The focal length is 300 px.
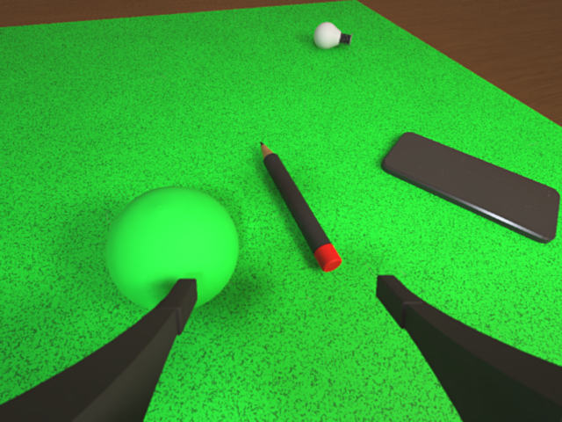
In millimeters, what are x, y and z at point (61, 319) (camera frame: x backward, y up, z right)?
(-186, -67, -137)

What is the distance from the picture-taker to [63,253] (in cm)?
21.6

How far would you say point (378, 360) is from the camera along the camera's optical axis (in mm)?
180

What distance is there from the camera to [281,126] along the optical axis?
0.33 metres

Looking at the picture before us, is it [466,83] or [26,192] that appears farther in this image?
[466,83]

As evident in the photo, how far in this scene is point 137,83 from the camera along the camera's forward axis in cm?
37.1

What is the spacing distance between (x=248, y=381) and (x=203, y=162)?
192mm

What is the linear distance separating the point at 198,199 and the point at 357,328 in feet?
0.42

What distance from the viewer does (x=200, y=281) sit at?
0.503 ft

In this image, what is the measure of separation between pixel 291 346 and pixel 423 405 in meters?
0.08

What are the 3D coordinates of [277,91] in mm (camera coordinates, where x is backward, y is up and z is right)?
(-374, 148, -4)

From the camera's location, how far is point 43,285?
20.0 cm

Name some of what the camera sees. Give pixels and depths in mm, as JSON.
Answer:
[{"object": "bulb", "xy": [330, 36], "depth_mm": 434}, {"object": "marker", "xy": [301, 212], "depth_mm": 231}, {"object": "phone", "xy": [476, 185], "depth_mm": 270}, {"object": "ball", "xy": [171, 245], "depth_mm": 145}]

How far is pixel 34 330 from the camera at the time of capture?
182 millimetres

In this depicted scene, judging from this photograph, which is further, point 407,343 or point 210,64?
point 210,64

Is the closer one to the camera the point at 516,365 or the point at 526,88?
the point at 516,365

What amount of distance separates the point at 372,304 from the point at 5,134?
0.38 meters

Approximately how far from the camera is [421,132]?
0.33 metres
